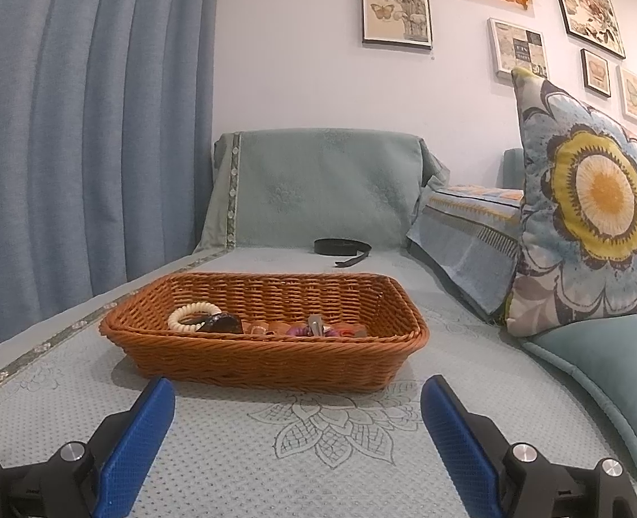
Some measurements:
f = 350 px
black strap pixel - <342, 249>
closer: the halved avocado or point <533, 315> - no halved avocado in this image
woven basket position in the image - <265, 342>
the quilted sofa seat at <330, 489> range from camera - 176 millimetres
